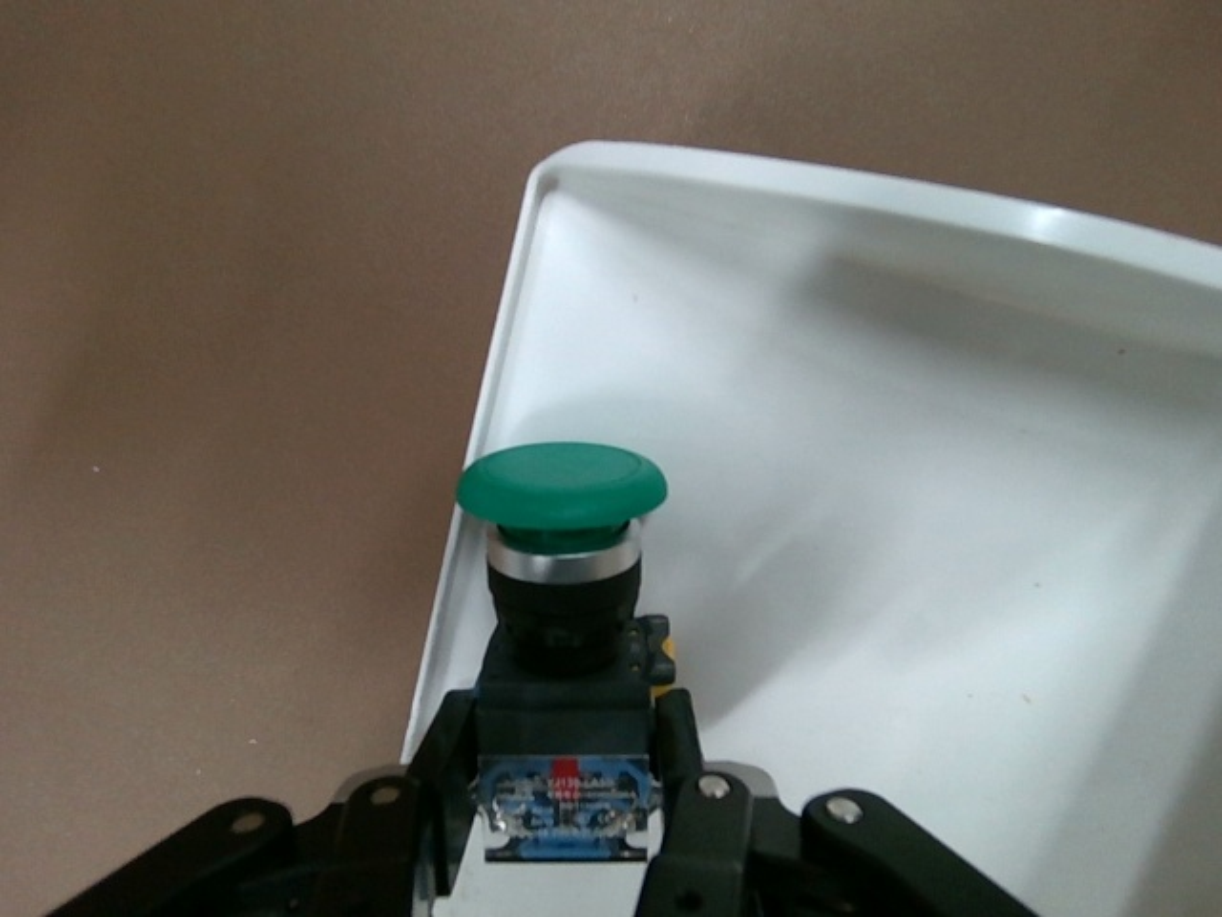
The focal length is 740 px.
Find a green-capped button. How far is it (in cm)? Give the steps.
Position in the image: (558, 495)
Edge pixels: (457, 496), (665, 496)
Span in the image = 665 − 457 = 208 px
Real span ≈ 4.0 cm
Depth = focal length × real span ÷ span in the image = 740 × 4.0 ÷ 208 = 14.2 cm
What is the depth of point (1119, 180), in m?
0.215
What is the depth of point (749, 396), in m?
0.184
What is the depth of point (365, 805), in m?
0.114
